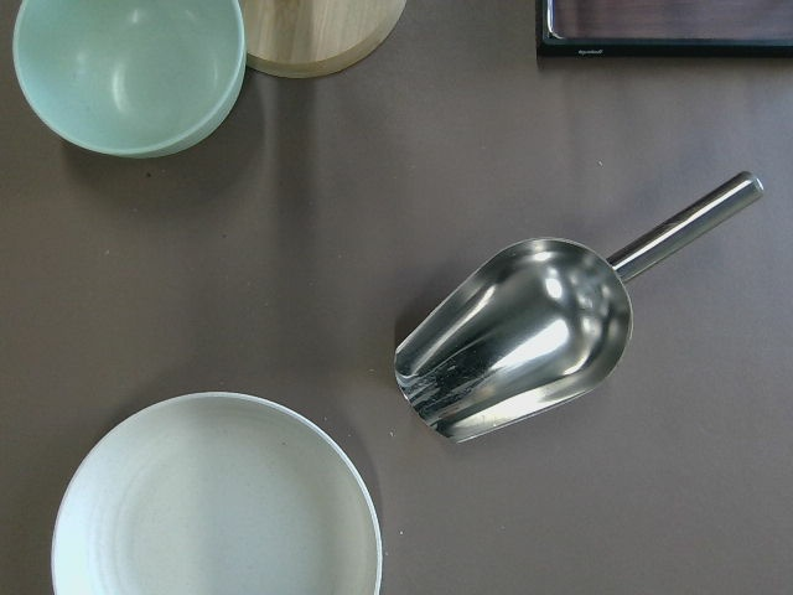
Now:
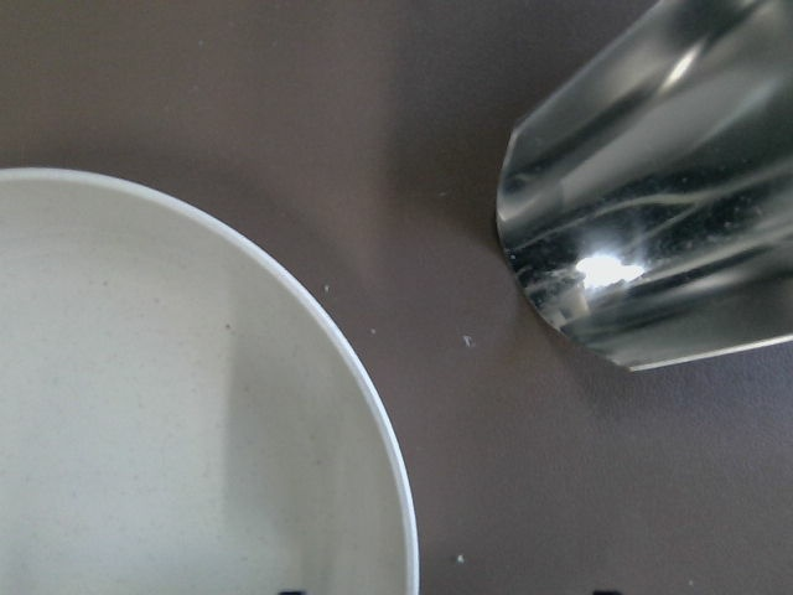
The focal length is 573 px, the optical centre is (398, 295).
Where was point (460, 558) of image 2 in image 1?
[401, 532]
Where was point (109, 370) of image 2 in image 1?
[229, 470]
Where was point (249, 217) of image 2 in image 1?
[285, 390]
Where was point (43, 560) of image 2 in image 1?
[209, 565]
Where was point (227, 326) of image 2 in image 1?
[282, 443]
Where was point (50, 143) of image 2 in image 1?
[185, 367]
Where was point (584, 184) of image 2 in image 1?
[429, 364]
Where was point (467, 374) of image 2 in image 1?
[394, 449]
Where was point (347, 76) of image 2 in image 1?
[322, 321]
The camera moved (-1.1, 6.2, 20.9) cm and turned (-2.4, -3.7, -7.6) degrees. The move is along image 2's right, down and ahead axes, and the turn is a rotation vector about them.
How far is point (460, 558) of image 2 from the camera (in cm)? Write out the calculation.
Match in image 1: (401, 532)
Lens distortion: small
With the camera's turn undone = (401, 532) rotated by (2.4, 3.7, 7.6) degrees = (408, 505)
Shift in y = 505 - 558 = -53 px
Pixels from centre = 505 - 295 = 210 px
Depth = (focal length × move down - pixels from centre × move ahead) / shift = (573 × 6.2 - 210 × 20.9) / (-53) = (3552.6 - 4389) / (-53) = -836.4 / (-53) = 15.8 cm
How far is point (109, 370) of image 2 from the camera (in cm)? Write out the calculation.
Match in image 1: (229, 470)
Lens distortion: small
With the camera's turn undone = (229, 470) rotated by (2.4, 3.7, 7.6) degrees = (251, 421)
Shift in x = 251 - 109 = 142 px
Pixels from centre = 251 - 398 = -147 px
Depth = (focal length × move right - pixels from centre × move ahead) / shift = (573 × (-1.1) - (-147) × 20.9) / 142 = (-630.3 - (-3072.3)) / 142 = 2442 / 142 = 17.2 cm
